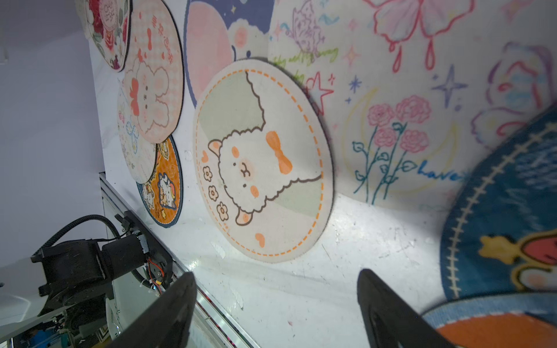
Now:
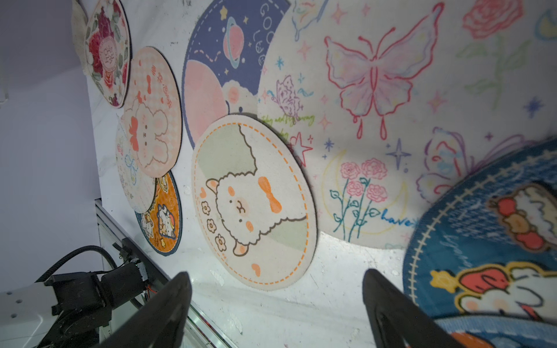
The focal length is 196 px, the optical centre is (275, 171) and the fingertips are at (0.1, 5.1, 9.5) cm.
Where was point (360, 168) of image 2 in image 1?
[394, 110]
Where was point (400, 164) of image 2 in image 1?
[450, 101]
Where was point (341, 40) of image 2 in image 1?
out of view
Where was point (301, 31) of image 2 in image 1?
out of view
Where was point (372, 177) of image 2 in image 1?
[409, 121]
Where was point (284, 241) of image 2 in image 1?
[293, 206]
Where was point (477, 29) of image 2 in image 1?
out of view
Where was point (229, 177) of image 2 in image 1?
[233, 136]
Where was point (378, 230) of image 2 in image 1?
[412, 187]
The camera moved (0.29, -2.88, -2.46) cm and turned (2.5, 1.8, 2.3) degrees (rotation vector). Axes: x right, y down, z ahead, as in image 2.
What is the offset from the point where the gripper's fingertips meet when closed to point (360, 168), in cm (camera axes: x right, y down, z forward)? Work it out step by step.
Same point in image 1: (394, 110)
Lens distortion: small
Without the rotation = (394, 110) rotated by (-2.5, -1.8, -2.3) degrees = (382, 116)
Disparity in y = 116 - 168 = -52 px
Pixels from centre = 116 - 171 = -55 px
Depth = (focal length * move down - pixels from centre * move ahead) / disparity = (196 * (-2.88) - (-55) * (-2.46)) / (-52) = (-564.48 - 135.3) / (-52) = -699.78 / (-52) = 13.5 cm
Right of the camera = (x - centre x) * depth / focal length = (360 - 275) * 13.5 / 196 = 5.9 cm
Down from the camera = (y - centre y) * depth / focal length = (168 - 171) * 13.5 / 196 = -0.2 cm
From the fingertips = (right, down, depth) - fingertips = (5.9, -0.2, 13.5) - (0.1, 5.1, 9.5) = (5.8, -5.3, 4.0) cm
Is that point where the fingertips would close? no
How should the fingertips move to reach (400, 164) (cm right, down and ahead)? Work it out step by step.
Same point in image 1: (450, 101)
Lens distortion: small
Without the rotation = (450, 101) rotated by (-2.5, -1.8, -2.3) degrees = (434, 106)
Disparity in y = 106 - 164 = -58 px
Pixels from centre = 106 - 171 = -65 px
Depth = (focal length * move down - pixels from centre * move ahead) / disparity = (196 * (-2.88) - (-65) * (-2.46)) / (-58) = (-564.48 - 159.9) / (-58) = -724.38 / (-58) = 12.5 cm
Right of the camera = (x - centre x) * depth / focal length = (400 - 275) * 12.5 / 196 = 8.0 cm
Down from the camera = (y - centre y) * depth / focal length = (164 - 171) * 12.5 / 196 = -0.4 cm
From the fingertips = (right, down, depth) - fingertips = (8.0, -0.4, 12.5) - (0.1, 5.1, 9.5) = (7.9, -5.5, 3.0) cm
Is that point where the fingertips would close? no
